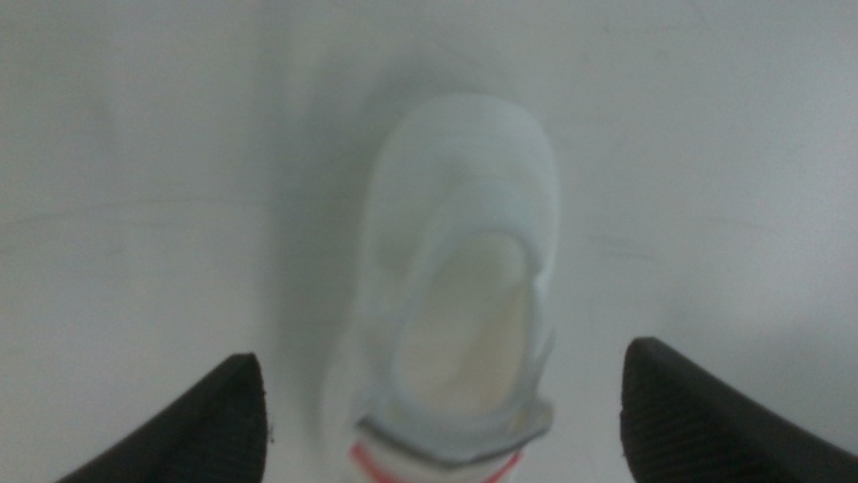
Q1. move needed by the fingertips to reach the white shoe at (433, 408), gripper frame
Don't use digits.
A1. Zero centimetres to the left / two centimetres down / two centimetres forward

